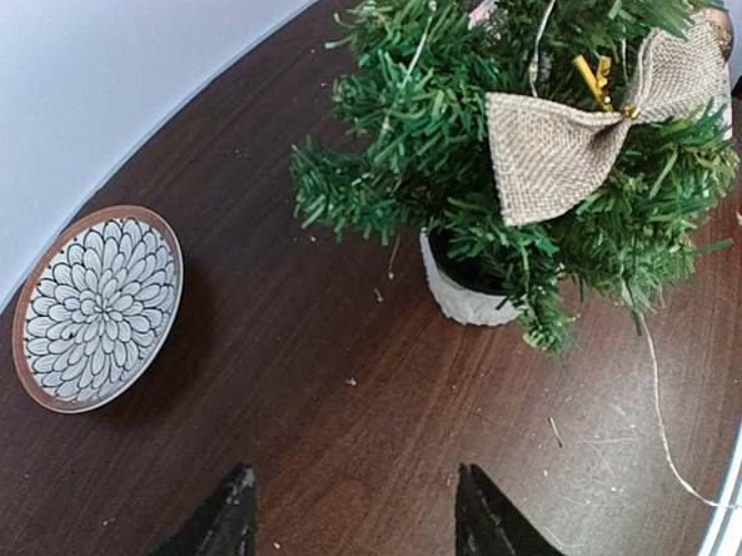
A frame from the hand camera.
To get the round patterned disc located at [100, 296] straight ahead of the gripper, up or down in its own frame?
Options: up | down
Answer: down
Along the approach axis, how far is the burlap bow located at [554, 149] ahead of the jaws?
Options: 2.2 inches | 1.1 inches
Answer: 2.2 inches
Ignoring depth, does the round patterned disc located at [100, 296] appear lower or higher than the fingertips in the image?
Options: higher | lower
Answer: higher
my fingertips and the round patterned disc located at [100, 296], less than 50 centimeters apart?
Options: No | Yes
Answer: Yes
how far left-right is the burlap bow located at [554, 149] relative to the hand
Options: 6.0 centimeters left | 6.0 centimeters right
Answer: 6.0 centimeters right
